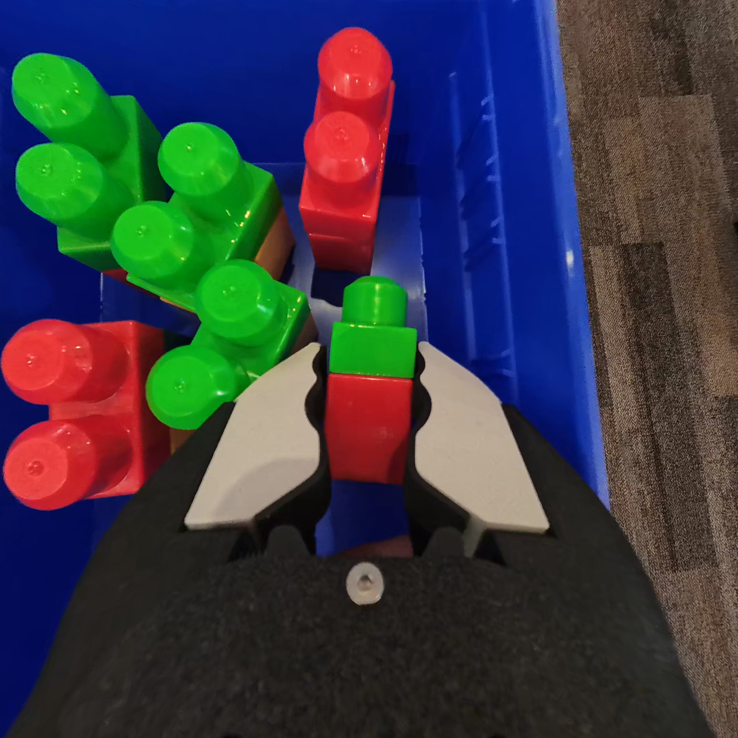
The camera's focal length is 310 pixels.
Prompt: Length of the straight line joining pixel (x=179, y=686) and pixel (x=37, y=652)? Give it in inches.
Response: About 7 in apart.

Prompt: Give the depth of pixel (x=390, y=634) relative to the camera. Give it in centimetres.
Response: 4 cm, roughly.

